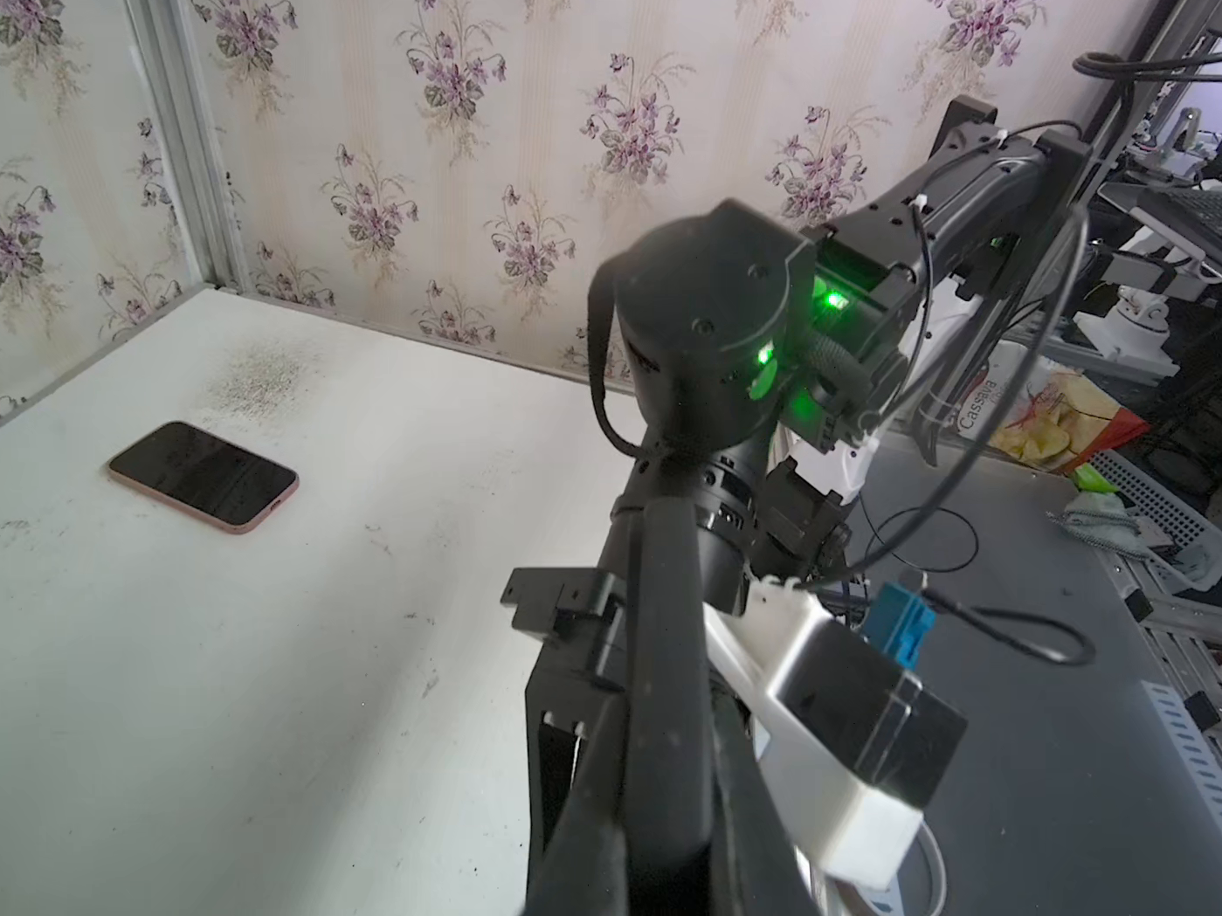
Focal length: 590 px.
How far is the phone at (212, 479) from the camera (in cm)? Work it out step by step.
Physical span ≈ 15.5 cm
Edges: (133, 444), (274, 507)
Span in pixels = sqrt((274 - 133)^2 + (507 - 444)^2) = 154 px
Distance from the camera = focal length * physical span / span in pixels = 590 * 15.5 / 154 = 59.4 cm
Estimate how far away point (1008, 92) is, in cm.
65.1
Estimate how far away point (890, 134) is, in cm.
68.8
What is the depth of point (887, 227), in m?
0.328
